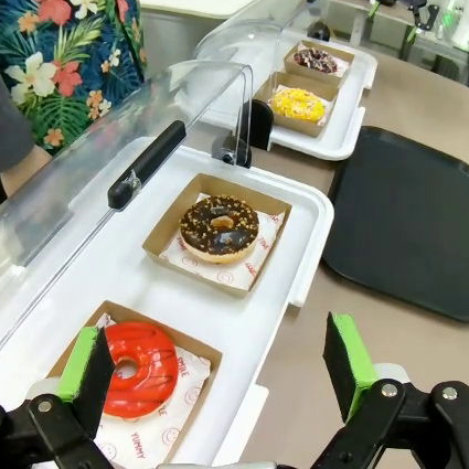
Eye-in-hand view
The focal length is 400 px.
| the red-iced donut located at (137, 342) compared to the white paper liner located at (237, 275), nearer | the red-iced donut |
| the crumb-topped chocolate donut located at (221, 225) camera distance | 46 centimeters |
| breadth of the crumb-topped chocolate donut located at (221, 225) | 9 centimeters |
